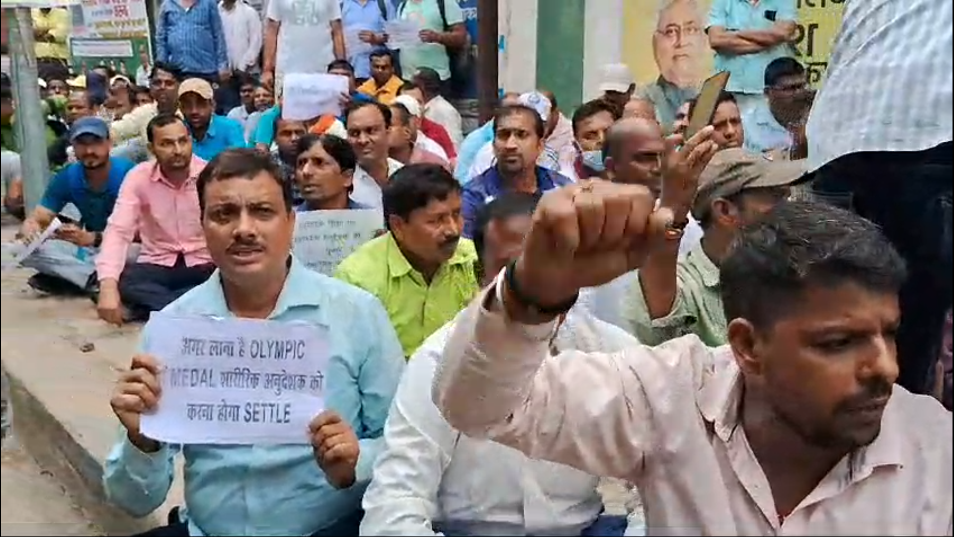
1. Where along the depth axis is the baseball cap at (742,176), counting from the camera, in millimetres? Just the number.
3417
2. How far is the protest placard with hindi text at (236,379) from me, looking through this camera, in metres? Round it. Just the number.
3.28
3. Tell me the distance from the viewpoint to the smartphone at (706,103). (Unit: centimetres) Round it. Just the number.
309
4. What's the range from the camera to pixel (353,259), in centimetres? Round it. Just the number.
408
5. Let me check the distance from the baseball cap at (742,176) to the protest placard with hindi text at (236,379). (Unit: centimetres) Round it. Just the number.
99
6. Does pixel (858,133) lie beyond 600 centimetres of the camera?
No
